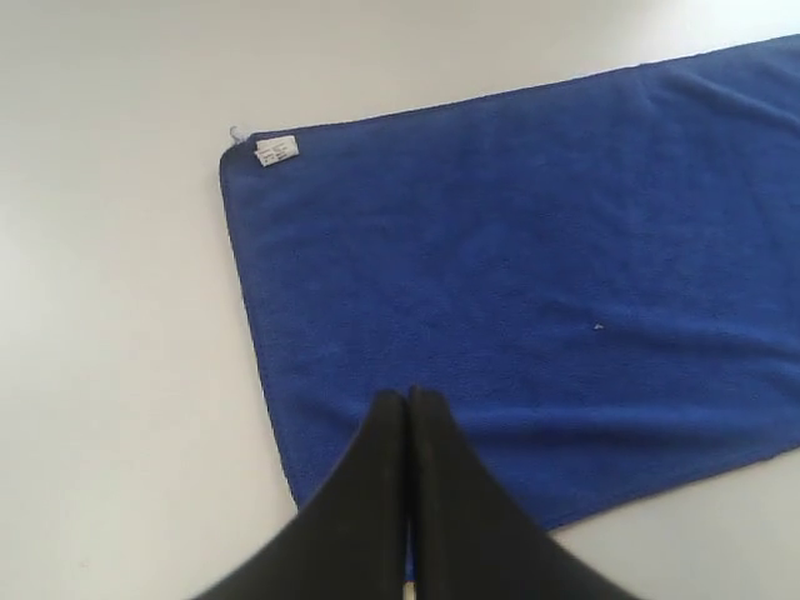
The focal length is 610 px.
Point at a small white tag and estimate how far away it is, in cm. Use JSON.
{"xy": [273, 150], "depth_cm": 42.8}
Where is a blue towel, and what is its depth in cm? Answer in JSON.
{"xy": [568, 256], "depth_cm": 39.7}
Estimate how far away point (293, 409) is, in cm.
34.2
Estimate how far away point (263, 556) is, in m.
0.067
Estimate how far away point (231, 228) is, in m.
0.396
